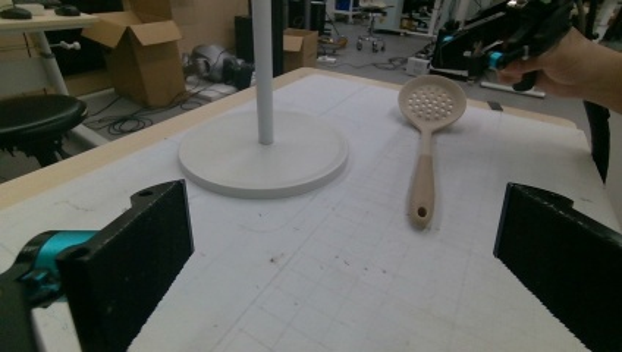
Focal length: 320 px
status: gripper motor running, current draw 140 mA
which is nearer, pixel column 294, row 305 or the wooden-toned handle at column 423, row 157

Pixel column 294, row 305.

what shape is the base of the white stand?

a flat round disc

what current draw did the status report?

The reported current draw is 140 mA.

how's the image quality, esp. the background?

The picture is a bit soft and grainy, and the background looks blurry.

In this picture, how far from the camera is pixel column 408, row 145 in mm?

Roughly 453 mm.

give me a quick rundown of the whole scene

A slotted utensil lies on a pale tabletop next to a white stand with an upright pole, with black gripper jaws at both sides of the view. A hand at the upper right is holding a black device. Behind the table is a cluttered room with cardboard boxes, cables and a dark stool.

